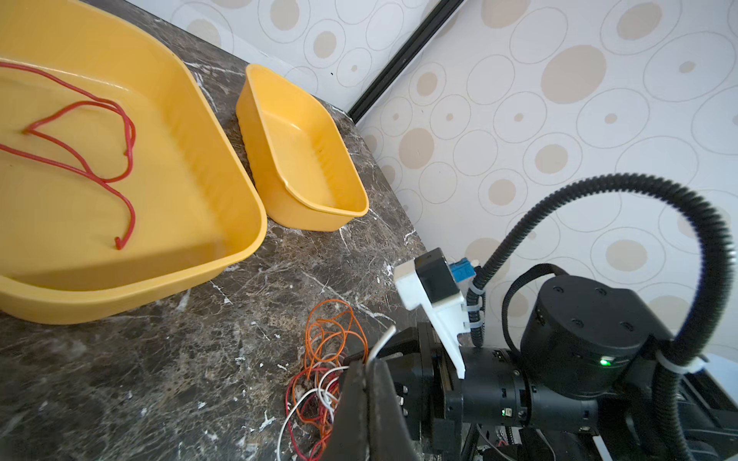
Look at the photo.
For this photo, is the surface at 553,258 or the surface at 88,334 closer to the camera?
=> The surface at 88,334.
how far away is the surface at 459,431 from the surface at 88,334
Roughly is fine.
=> Approx. 262mm.
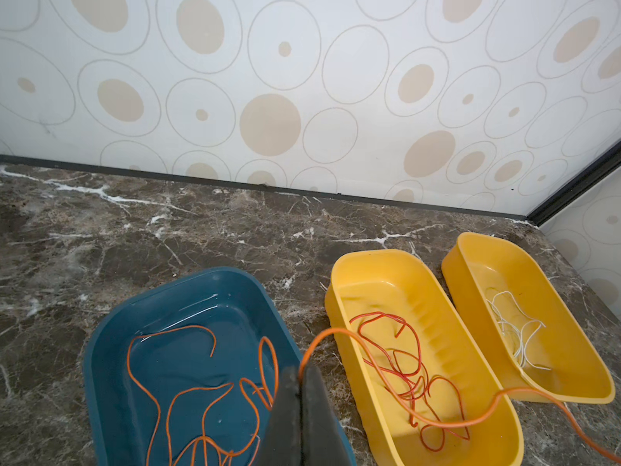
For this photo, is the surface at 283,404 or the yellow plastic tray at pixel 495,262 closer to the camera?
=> The surface at 283,404.
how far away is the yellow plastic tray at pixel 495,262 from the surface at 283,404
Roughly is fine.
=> Approx. 569mm.
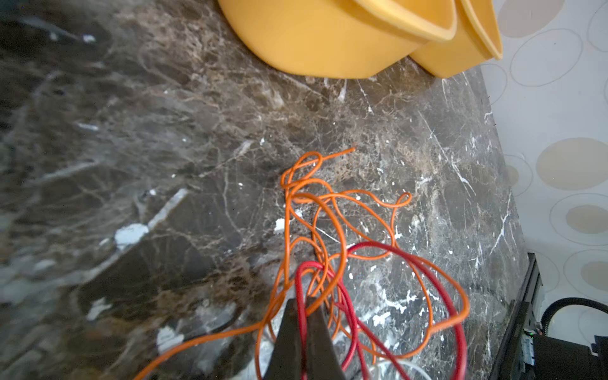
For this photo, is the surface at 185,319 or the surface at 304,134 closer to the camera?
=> The surface at 185,319.
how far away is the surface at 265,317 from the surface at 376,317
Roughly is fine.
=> Approx. 89mm.
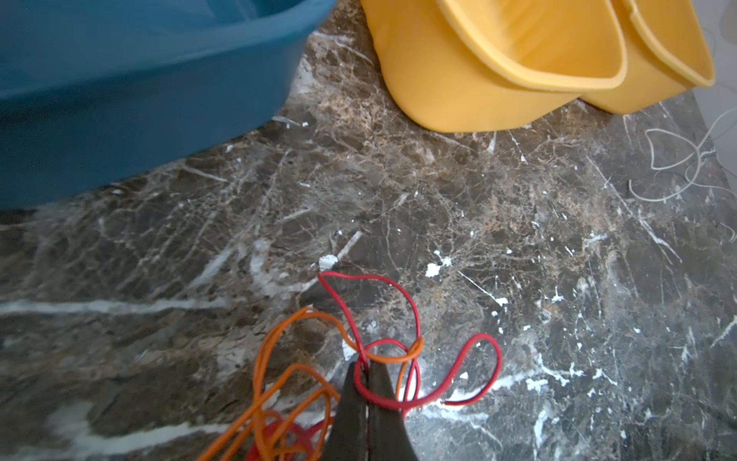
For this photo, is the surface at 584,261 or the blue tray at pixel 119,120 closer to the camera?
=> The blue tray at pixel 119,120.
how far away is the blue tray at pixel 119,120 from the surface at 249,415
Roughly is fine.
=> Approx. 100mm.
